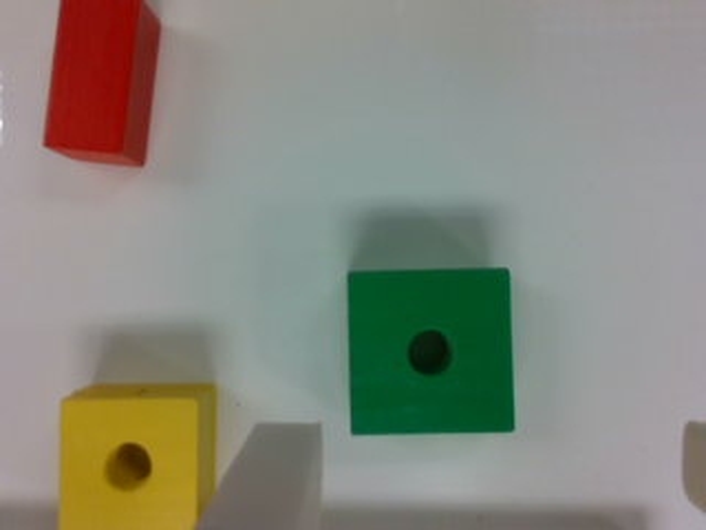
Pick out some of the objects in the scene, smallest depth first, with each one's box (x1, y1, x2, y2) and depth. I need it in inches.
- red block: [44, 0, 161, 166]; 9.8 in
- yellow cube: [60, 384, 216, 530]; 10.2 in
- green cube: [349, 269, 514, 435]; 10.5 in

